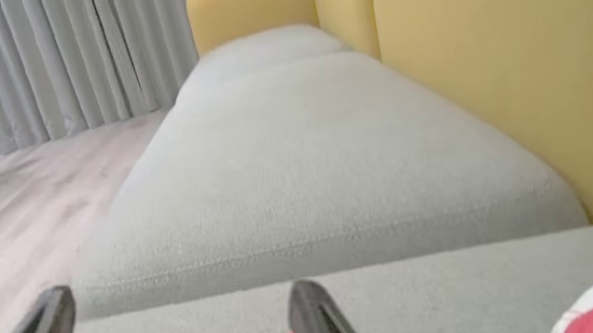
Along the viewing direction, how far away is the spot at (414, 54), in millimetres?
About 1209 mm.
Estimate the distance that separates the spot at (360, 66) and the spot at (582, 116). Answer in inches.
About 26.8 in.
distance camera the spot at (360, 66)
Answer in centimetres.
About 124.4 cm.
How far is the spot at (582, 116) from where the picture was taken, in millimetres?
About 600 mm.
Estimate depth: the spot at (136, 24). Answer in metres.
About 3.548 m.
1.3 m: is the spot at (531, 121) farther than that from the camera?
No.
